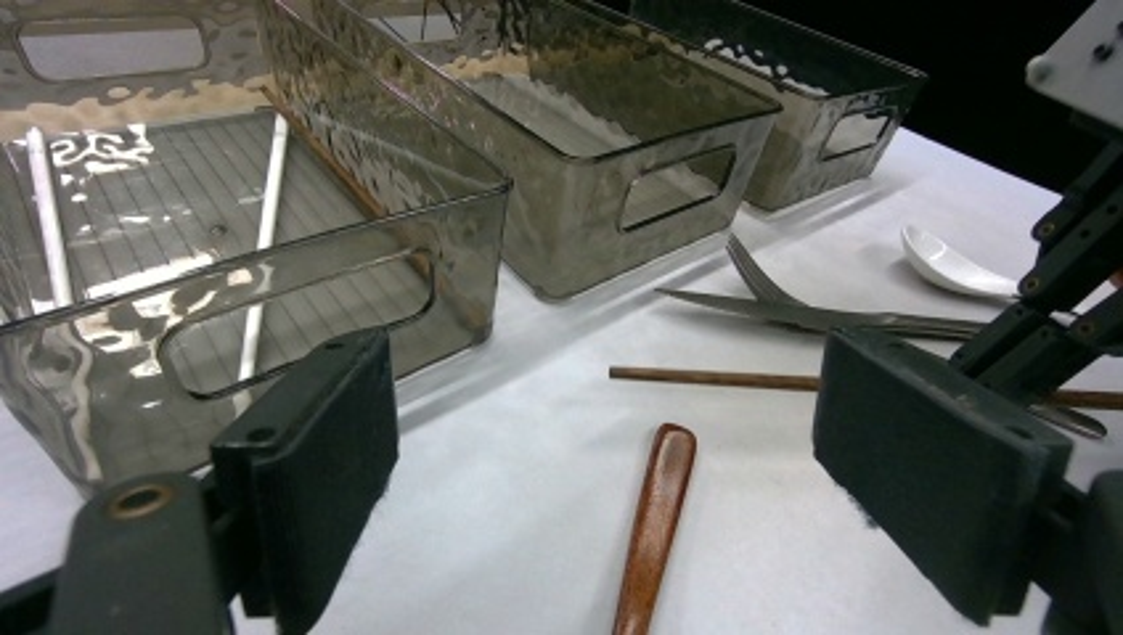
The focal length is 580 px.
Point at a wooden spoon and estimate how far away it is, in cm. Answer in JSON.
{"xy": [676, 443], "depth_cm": 21.5}
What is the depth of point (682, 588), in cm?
18.2
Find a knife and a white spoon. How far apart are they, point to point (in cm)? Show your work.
Knife: at (811, 318), depth: about 28.2 cm
White spoon: at (946, 268), depth: about 32.8 cm
Gap across the image: about 10.3 cm
Depth gap = 32.8 - 28.2 = 4.6 cm
Distance = sqrt(gap across the image^2 + depth gap^2) = sqrt(10.3^2 + 4.6^2) = 11.3 cm
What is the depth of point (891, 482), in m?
0.08
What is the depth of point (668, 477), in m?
0.20
